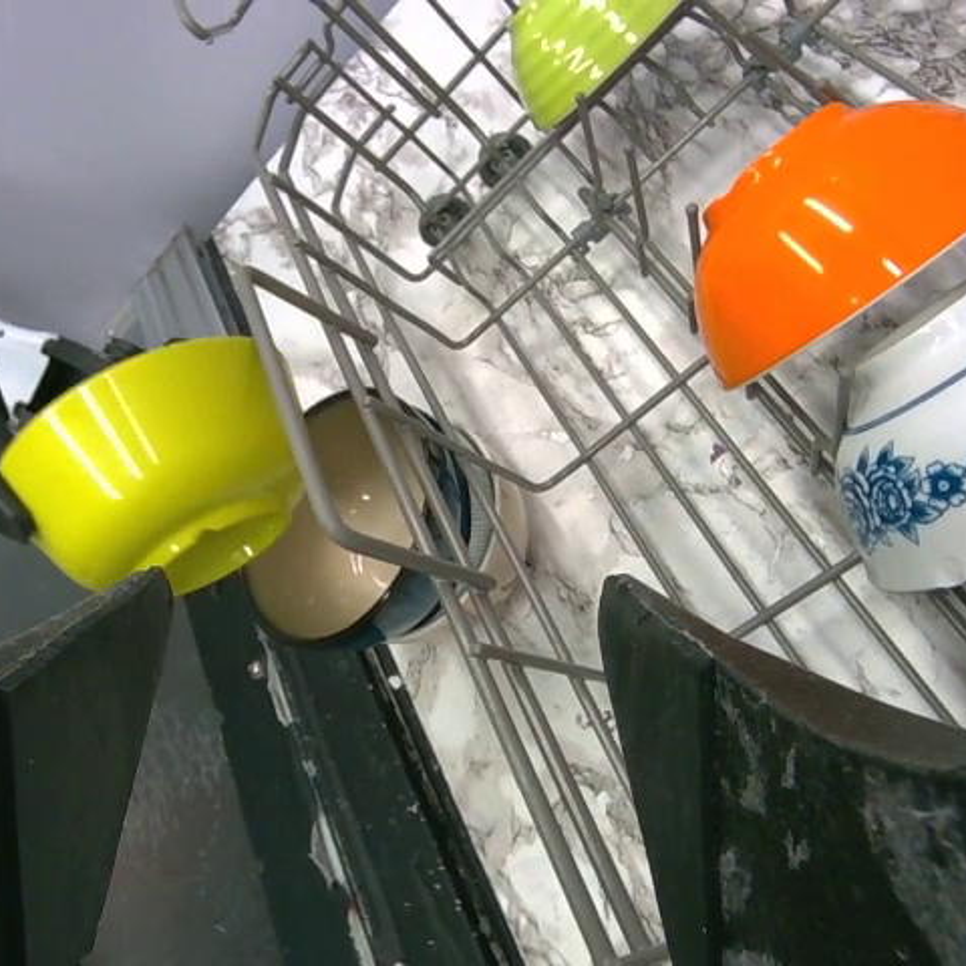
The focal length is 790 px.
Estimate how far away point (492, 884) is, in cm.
37.8
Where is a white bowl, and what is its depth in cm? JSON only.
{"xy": [942, 451], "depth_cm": 19.8}
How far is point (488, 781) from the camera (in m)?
0.40
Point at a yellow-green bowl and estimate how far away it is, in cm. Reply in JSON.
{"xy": [155, 463], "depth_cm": 24.2}
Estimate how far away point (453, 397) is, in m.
0.49
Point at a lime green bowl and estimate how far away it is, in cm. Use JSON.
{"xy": [572, 45], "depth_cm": 35.6}
